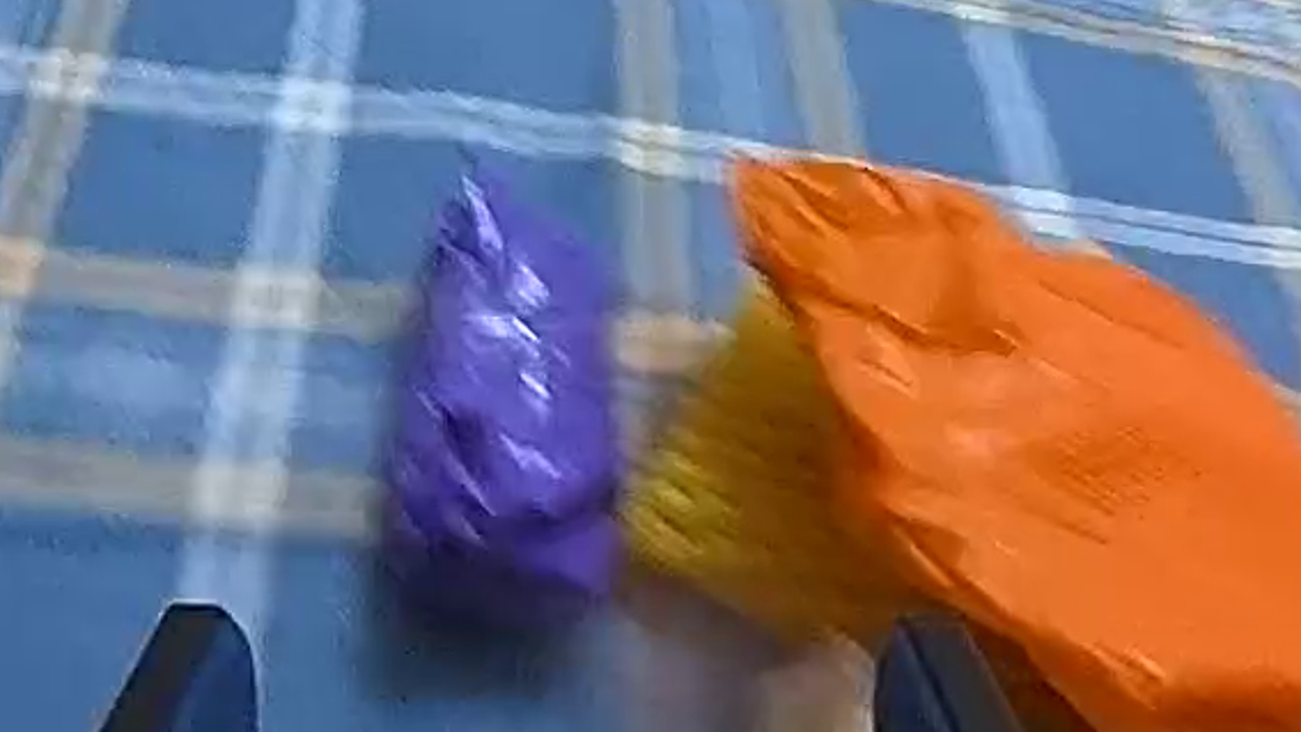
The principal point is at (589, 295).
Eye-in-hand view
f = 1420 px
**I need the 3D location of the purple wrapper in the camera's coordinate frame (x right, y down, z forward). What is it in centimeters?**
(-1.1, 1.8, 20.0)

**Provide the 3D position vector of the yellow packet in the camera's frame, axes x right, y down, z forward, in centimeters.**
(2.5, 3.0, 21.6)

